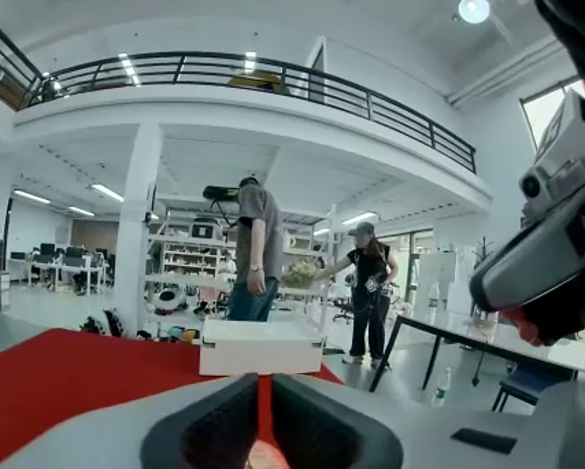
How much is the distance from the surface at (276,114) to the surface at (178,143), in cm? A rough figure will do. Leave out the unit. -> 153
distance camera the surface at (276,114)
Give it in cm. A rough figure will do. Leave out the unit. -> 220
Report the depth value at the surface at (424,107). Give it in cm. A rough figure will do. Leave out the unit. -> 331
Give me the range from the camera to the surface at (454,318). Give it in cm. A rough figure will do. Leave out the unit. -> 304
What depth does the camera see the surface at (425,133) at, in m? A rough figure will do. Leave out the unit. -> 3.18
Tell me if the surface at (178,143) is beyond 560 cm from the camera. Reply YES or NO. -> NO
